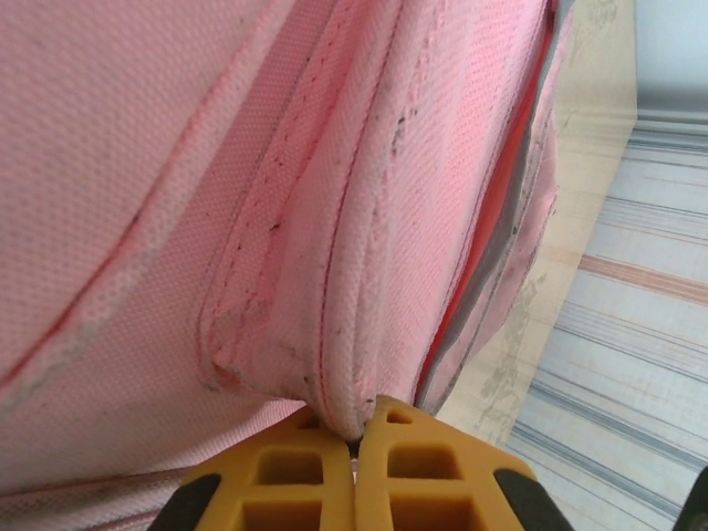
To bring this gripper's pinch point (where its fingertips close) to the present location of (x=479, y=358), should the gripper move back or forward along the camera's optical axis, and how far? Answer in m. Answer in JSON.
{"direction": "forward", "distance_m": 0.345}

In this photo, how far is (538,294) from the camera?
1.759 ft

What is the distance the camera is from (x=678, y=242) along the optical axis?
2.148 ft

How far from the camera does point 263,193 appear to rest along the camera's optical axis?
0.08 meters

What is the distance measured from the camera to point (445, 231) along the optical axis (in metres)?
0.10

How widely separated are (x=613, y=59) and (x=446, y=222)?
52.7 centimetres

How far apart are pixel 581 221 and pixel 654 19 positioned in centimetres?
29.9

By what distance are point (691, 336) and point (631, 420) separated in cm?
14.9

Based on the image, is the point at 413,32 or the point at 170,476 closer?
the point at 413,32

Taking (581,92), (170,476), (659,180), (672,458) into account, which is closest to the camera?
(170,476)

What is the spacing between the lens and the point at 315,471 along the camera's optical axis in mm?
72

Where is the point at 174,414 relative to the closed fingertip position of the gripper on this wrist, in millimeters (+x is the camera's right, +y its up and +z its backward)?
(-40, 1, -1)

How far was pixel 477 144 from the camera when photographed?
0.334 ft

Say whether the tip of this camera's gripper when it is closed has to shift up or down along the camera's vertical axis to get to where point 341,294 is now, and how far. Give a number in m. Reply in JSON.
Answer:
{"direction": "up", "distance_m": 0.029}

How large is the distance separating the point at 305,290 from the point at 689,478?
2.424 feet

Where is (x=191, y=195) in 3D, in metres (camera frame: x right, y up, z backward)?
(-0.027, 0.012, -0.075)

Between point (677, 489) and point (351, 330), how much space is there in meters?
0.74

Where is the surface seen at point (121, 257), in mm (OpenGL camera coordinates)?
(-37, 1, -70)

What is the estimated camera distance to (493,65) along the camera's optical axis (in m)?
0.10

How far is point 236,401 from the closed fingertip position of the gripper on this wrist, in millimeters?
30

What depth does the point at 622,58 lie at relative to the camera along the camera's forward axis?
51.2 cm

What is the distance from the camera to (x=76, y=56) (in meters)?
0.06

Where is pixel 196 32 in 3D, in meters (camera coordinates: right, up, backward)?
(-0.024, 0.035, -0.066)

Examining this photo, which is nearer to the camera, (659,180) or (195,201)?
(195,201)

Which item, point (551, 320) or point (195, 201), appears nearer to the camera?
point (195, 201)

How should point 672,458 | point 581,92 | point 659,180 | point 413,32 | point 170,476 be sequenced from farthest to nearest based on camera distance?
point 659,180, point 672,458, point 581,92, point 170,476, point 413,32

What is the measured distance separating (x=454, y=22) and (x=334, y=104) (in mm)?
24
